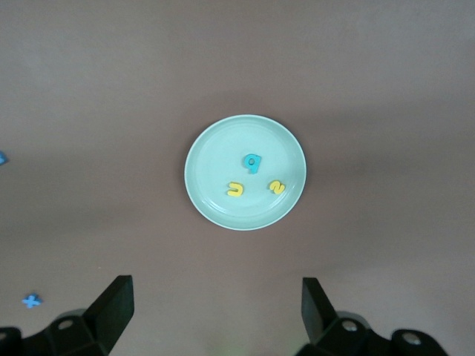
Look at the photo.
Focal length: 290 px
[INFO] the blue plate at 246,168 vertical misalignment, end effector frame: Up 40 mm
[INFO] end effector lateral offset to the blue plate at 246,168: Right 27 mm
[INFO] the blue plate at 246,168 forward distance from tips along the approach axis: 330 mm
